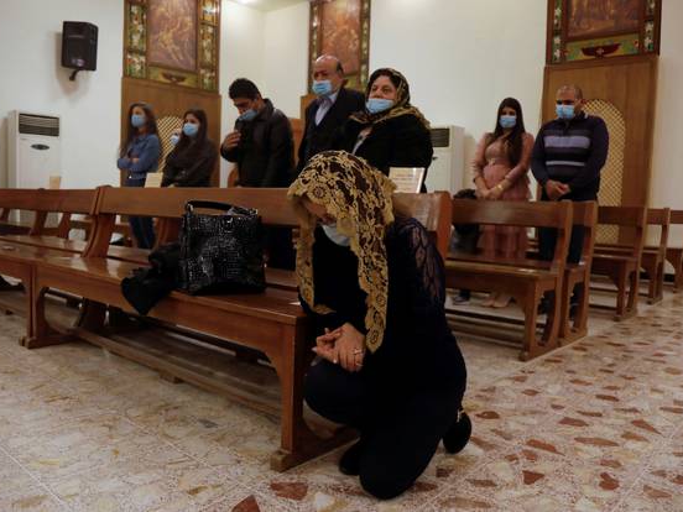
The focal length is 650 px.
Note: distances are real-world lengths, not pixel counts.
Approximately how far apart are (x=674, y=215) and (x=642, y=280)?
86 centimetres

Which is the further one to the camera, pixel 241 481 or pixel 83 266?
pixel 83 266

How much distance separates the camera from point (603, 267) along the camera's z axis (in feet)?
15.1

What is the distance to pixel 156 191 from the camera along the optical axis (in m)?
2.87

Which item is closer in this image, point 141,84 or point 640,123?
point 640,123

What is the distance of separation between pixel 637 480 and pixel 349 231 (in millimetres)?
1077

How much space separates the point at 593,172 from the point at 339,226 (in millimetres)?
3081

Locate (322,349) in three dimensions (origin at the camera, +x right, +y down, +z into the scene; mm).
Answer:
(-52, 252, 1747)

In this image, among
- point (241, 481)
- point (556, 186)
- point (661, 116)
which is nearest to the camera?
point (241, 481)

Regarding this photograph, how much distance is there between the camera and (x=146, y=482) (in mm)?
1687

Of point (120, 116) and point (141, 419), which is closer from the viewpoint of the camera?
point (141, 419)

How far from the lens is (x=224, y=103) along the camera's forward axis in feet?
32.6

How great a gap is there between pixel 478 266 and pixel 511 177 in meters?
1.30

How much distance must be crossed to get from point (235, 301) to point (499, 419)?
1.02 m

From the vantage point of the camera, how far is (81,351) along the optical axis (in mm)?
3031

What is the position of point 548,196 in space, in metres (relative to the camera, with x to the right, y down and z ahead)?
(1.37, -0.40, 4.32)

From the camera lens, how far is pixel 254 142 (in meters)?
3.86

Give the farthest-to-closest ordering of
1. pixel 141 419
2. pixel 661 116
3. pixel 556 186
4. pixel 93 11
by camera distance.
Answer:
1. pixel 93 11
2. pixel 661 116
3. pixel 556 186
4. pixel 141 419

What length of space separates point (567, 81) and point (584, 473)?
6187mm

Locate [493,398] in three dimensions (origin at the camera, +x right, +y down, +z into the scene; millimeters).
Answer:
(590, 557, 2539)

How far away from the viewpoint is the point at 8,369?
2.69 metres

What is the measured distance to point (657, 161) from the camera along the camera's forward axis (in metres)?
6.83

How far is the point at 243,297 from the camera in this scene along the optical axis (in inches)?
82.4
